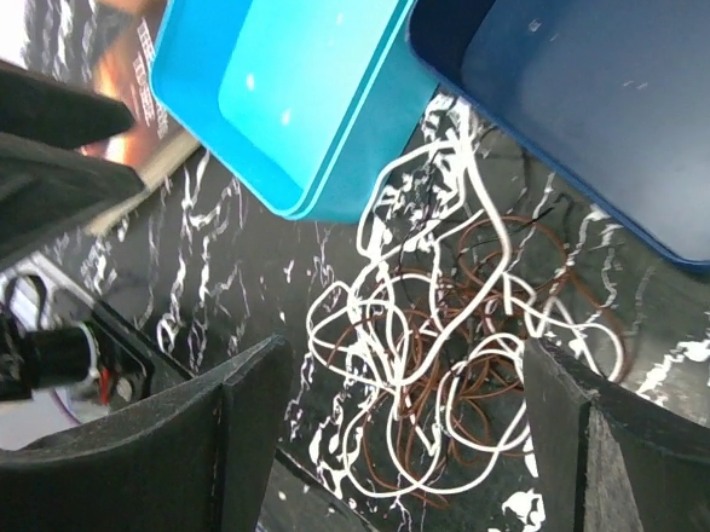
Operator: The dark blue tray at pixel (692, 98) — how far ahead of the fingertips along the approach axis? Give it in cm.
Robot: Looking down the gripper's axis, the fingertips are behind the dark blue tray at pixel (692, 98) by 13.2 centimeters.
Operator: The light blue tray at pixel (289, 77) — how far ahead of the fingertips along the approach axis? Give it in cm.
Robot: Looking down the gripper's axis, the fingertips are behind the light blue tray at pixel (289, 77) by 27.0 centimeters.
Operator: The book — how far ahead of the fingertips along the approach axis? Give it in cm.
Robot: Looking down the gripper's axis, the fingertips are behind the book by 29.2 centimeters.
